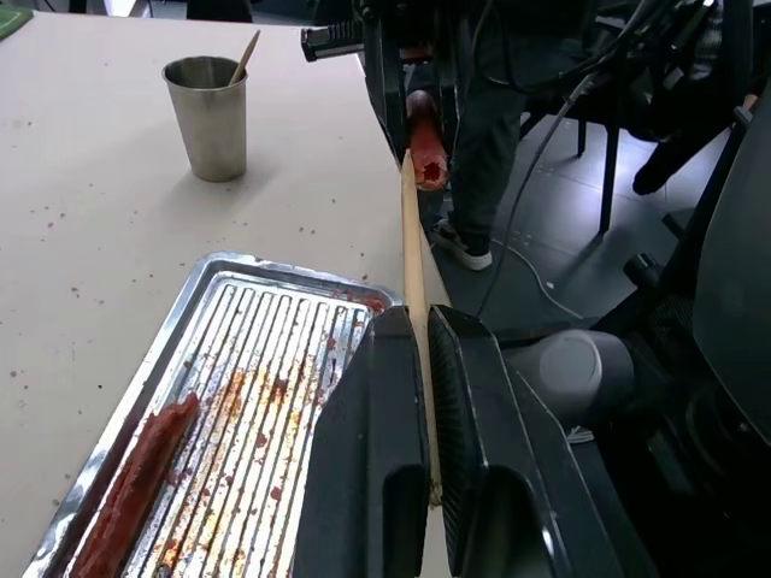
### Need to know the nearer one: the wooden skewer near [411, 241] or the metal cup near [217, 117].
The wooden skewer

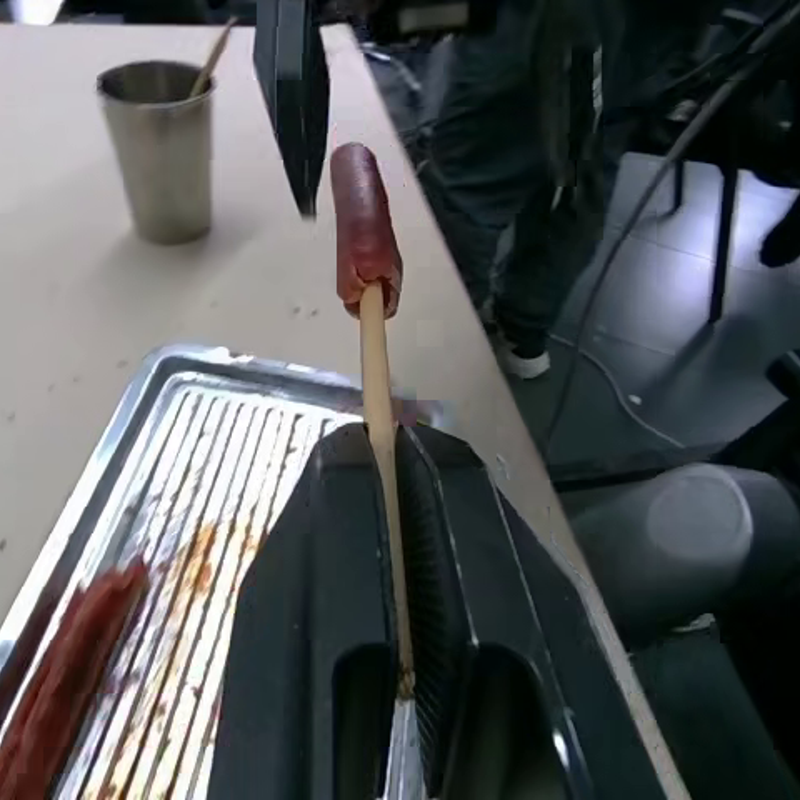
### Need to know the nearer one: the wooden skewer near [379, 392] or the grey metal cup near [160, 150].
The wooden skewer

